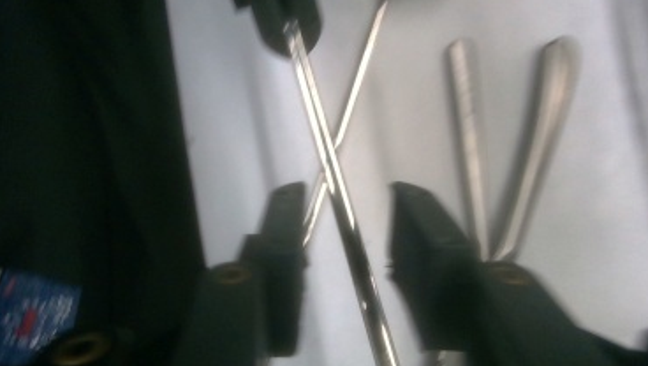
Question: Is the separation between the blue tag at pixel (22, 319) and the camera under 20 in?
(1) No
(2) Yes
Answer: (2) Yes

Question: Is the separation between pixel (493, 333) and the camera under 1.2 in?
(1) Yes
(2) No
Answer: (2) No

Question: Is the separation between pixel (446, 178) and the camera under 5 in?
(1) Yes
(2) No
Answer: (2) No

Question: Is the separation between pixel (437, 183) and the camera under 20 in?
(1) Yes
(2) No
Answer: (1) Yes

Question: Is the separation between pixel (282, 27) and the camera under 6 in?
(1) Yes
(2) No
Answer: (1) Yes

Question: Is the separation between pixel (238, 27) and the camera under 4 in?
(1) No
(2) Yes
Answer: (1) No

